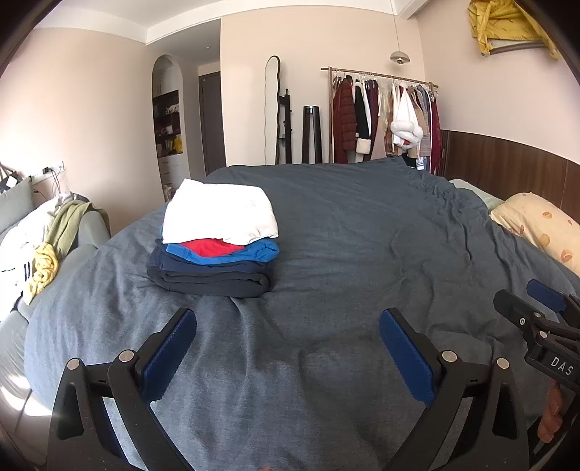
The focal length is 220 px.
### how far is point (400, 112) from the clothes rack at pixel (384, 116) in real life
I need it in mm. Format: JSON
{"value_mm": 138}

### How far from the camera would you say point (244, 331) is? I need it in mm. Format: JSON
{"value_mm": 296}

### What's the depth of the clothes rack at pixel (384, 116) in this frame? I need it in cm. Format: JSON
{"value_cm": 143.7}

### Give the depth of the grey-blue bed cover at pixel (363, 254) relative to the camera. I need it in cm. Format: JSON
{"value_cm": 49.4}

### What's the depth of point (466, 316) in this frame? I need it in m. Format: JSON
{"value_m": 0.285}

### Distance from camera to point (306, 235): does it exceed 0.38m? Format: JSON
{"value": true}

